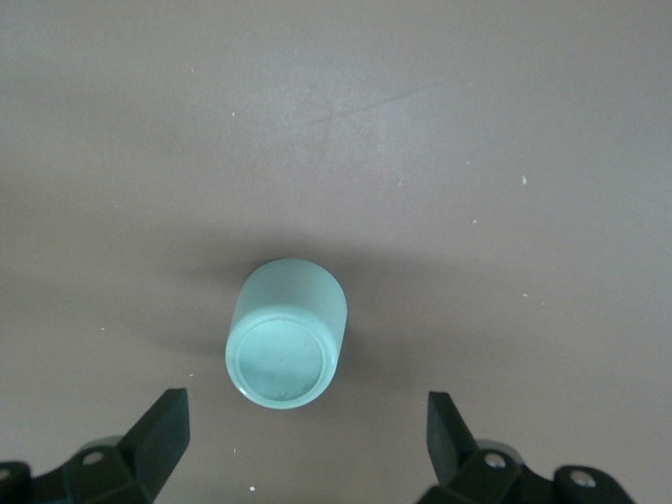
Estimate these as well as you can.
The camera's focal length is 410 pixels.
What's the depth to point (561, 307)?
Answer:
Approximately 11.2 in
From where the camera sits, does point (257, 328) lie nearer than point (275, 259)? Reply YES or NO.
Answer:
YES
depth from camera for point (527, 265)
Answer:
Approximately 11.0 in
how far away is point (275, 259) from point (593, 341)
Answer:
Approximately 9.2 in
